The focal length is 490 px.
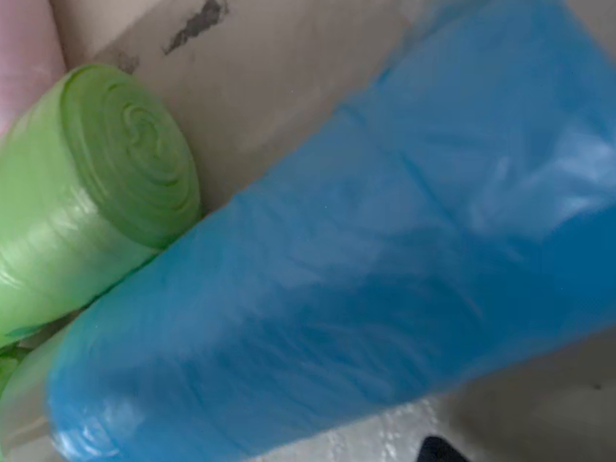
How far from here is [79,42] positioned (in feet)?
0.493

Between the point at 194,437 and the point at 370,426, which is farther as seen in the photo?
the point at 370,426

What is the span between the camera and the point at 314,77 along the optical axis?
12.7cm

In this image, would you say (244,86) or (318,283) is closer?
(318,283)

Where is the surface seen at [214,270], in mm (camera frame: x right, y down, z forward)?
(-18, 7, 95)

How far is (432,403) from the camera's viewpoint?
12.5cm

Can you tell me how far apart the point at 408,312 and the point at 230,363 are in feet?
0.109

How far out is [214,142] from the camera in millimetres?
137

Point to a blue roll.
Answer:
(389,276)

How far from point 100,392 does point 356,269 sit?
65mm

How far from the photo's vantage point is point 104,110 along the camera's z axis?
0.351 ft

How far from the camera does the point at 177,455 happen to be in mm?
105

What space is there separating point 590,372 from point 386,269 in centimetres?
5.5

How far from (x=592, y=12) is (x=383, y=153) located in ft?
0.184

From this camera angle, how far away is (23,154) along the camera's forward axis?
0.345 feet

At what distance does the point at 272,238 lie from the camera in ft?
0.293

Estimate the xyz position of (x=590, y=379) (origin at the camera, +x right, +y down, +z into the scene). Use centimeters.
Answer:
(5.1, 2.6, 11.4)
